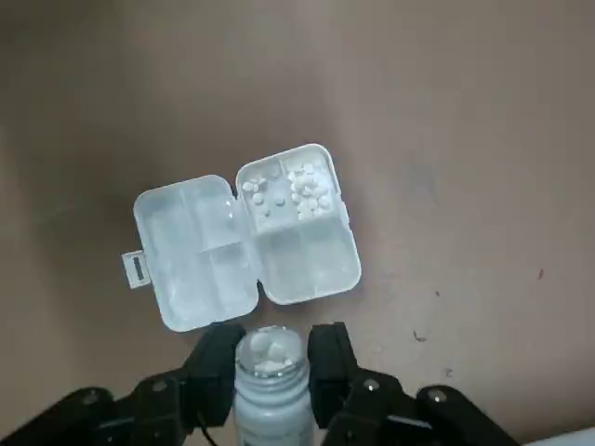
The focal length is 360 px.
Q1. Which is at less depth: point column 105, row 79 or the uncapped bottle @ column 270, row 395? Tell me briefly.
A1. The uncapped bottle @ column 270, row 395, it seems.

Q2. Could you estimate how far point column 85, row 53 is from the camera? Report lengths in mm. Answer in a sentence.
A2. The depth is 289 mm.

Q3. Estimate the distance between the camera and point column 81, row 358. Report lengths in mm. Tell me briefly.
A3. 302 mm.

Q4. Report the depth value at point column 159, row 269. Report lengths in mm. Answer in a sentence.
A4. The camera is 270 mm from point column 159, row 269.

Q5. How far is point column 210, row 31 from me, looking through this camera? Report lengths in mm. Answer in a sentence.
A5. It's 280 mm away.

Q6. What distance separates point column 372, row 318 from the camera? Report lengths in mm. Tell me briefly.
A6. 281 mm from the camera.

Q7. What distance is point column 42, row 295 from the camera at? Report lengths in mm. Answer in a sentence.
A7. I'd estimate 302 mm.

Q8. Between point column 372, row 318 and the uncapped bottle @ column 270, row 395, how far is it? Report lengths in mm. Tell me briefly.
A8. 180 mm or so.

